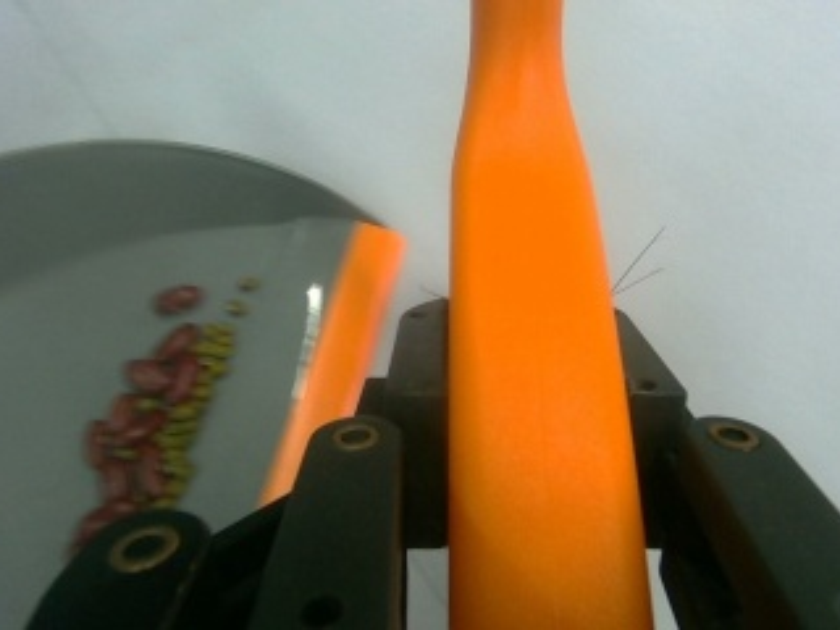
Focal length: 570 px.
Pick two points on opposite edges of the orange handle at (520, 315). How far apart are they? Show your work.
Physical span ≈ 2.3 cm
Endpoints: (450, 315), (612, 315)
Apparent span = 612 - 450 = 162 px
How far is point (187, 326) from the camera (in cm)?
18.3
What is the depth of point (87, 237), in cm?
20.0
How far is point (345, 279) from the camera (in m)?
0.181
